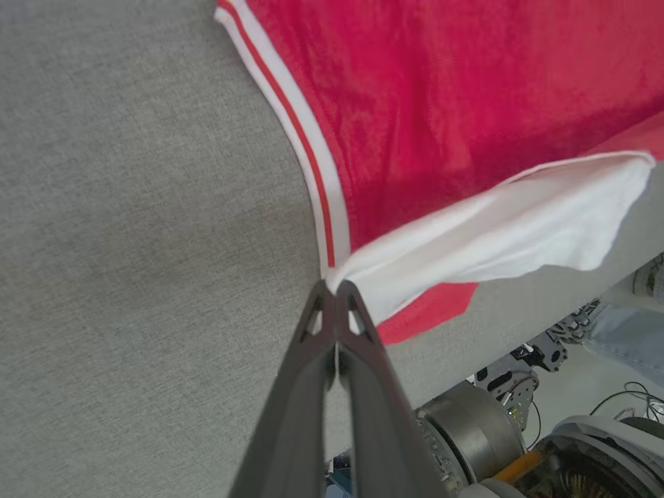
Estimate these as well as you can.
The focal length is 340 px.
**What's the additional depth of the garment at pixel (489, 103) compared with the spot at pixel (425, 246) (centimeters)? Just the number.**
6.5

**what depth is the spot at pixel (167, 170) at
Use centimeters. Just the number.**
15.2

**Could you estimate how far the spot at pixel (421, 236) is from the camera (centimeters)? Just the number.**
13.1

**Find the distance between the spot at pixel (75, 218) and the camera. Use centimeters. Just the number.**
14.4

